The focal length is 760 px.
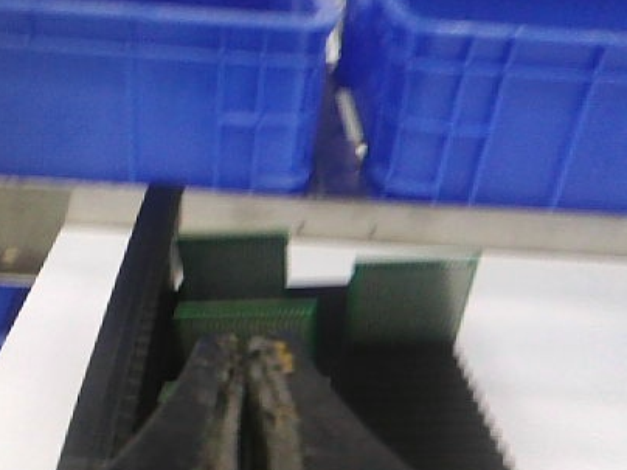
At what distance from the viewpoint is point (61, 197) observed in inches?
22.56

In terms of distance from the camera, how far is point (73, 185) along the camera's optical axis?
1.880 feet

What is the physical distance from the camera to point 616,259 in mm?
638

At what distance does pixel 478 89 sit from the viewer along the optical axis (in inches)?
22.06

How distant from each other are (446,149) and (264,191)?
14.2 centimetres

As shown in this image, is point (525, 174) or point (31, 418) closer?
point (31, 418)

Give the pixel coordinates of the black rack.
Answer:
(412, 385)

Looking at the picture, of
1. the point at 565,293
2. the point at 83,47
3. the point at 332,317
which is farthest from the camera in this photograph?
the point at 565,293

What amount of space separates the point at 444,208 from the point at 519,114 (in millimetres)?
90

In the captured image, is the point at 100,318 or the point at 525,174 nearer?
the point at 100,318

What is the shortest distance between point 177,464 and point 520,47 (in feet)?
1.677

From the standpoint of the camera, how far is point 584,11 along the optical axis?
85.3 cm

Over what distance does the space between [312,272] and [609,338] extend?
0.200m

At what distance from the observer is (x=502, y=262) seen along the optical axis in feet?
2.007

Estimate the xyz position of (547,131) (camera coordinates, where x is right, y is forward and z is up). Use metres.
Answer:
(0.173, 0.587, 0.078)

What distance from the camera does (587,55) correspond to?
21.73 inches

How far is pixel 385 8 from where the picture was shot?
1.872 ft

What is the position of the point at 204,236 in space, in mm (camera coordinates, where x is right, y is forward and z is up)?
(-57, 396, -1)
